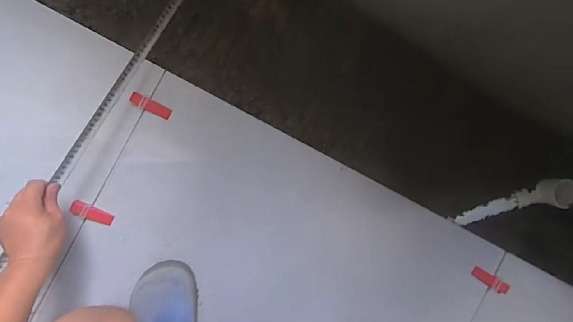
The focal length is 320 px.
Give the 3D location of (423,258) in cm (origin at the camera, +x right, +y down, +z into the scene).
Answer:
(28.4, 20.2, 66.0)

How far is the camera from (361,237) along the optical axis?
64.1cm

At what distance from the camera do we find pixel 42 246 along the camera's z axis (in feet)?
1.478

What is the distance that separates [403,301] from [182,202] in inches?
19.47

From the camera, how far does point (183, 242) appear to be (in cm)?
60.6

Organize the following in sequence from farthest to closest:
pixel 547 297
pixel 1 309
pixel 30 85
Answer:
pixel 547 297, pixel 30 85, pixel 1 309

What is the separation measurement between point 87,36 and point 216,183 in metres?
0.357

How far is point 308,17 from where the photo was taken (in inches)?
23.91

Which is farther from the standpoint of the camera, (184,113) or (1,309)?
(184,113)

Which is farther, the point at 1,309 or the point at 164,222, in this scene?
the point at 164,222

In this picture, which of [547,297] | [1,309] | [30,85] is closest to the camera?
[1,309]

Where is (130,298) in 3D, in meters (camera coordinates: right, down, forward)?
(-0.283, 0.249, 0.578)

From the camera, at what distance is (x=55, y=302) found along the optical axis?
567mm

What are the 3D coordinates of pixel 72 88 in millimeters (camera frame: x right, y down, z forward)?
(-394, -133, 588)

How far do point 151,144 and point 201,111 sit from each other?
113 millimetres

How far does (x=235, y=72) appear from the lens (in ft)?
1.965

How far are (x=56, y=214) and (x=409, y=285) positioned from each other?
2.156ft

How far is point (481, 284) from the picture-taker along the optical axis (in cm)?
63.8

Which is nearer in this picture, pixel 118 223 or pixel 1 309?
pixel 1 309

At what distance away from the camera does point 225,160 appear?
2.014 feet

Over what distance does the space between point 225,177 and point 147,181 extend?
0.144 meters

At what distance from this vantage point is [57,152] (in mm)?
584

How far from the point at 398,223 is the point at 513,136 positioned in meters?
0.294
